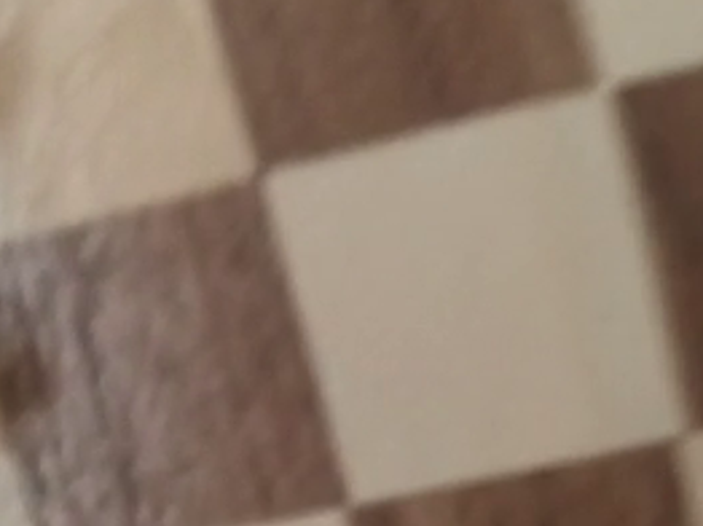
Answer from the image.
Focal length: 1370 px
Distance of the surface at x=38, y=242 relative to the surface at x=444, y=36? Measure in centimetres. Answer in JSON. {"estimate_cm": 4.0}
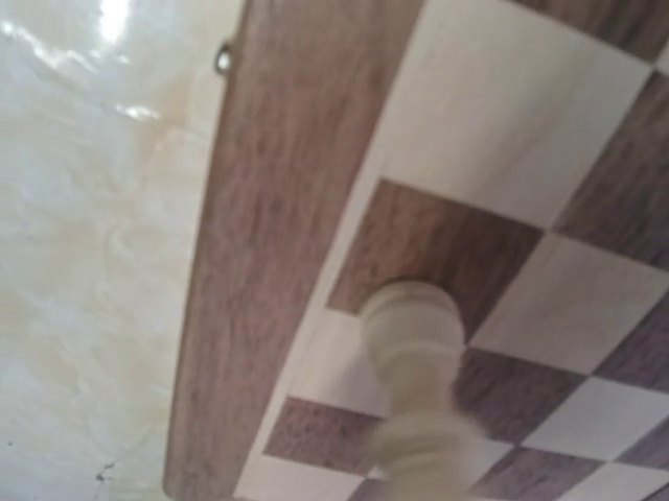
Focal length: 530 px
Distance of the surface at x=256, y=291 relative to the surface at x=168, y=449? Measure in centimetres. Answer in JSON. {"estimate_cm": 7.5}
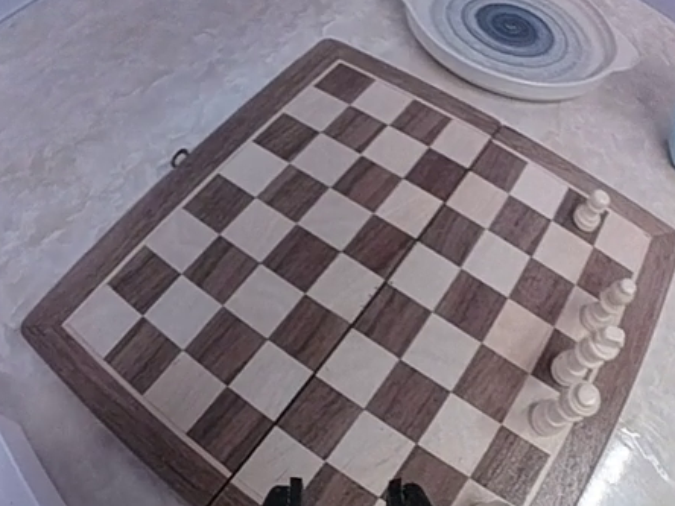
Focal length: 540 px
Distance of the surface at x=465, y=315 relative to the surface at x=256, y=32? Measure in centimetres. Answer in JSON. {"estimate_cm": 28.9}
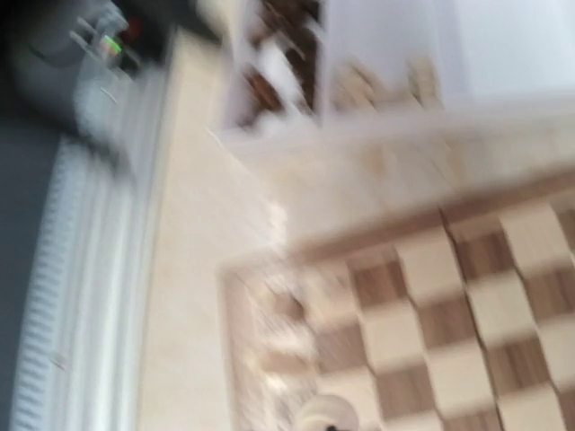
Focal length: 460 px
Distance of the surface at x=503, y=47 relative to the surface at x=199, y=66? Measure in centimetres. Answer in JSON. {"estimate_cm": 27.3}
